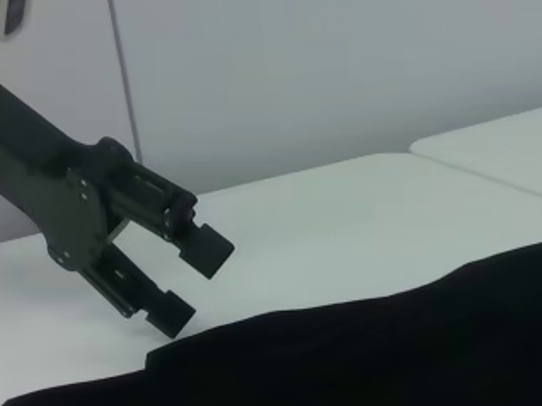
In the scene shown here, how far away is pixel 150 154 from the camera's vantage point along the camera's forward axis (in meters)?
0.81

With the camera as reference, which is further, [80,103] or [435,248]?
[80,103]

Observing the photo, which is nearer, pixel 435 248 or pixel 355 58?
pixel 435 248

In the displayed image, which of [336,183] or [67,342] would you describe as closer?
[67,342]

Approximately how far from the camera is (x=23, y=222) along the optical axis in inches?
30.57

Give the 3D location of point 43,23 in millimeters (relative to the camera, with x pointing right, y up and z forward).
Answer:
(-164, 130, 758)

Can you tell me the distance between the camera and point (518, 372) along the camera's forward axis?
1.430ft

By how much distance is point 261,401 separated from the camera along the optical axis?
43.8 centimetres

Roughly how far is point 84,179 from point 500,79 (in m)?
0.54

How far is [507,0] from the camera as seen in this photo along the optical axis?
2.957 feet

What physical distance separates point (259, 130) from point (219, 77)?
0.185ft

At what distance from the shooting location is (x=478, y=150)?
79.8cm

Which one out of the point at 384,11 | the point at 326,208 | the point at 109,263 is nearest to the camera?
the point at 109,263

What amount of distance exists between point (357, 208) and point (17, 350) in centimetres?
25.4

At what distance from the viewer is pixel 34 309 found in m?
0.59

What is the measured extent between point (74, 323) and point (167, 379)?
0.12m

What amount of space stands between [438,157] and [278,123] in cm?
13.9

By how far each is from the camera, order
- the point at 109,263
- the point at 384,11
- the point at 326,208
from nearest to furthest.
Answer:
1. the point at 109,263
2. the point at 326,208
3. the point at 384,11

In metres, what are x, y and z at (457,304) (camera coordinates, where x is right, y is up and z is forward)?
(0.092, -0.050, 0.505)

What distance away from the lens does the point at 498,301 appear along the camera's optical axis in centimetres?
50.4

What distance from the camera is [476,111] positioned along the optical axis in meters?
0.92

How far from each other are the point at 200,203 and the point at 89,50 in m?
0.14

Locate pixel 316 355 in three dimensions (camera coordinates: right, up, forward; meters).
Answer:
(0.021, -0.070, 0.473)
